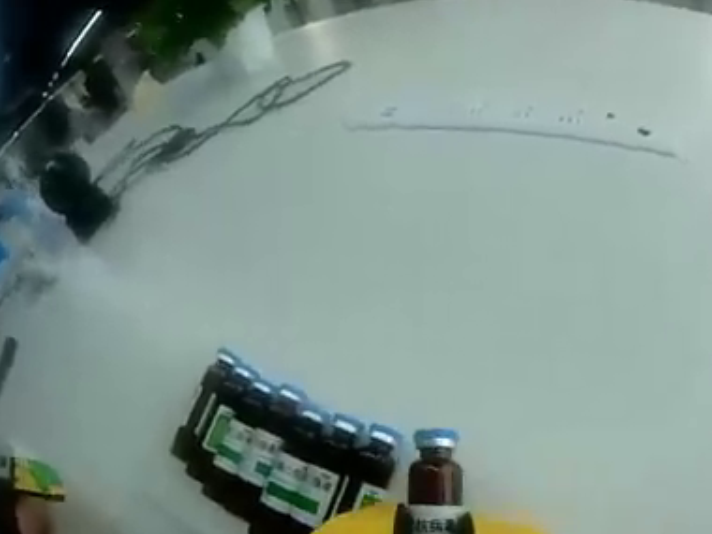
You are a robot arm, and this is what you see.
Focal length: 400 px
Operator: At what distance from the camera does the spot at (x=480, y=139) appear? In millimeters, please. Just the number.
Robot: 290
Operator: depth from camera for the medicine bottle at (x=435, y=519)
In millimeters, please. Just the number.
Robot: 92
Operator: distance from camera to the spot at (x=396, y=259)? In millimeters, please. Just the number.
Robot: 236
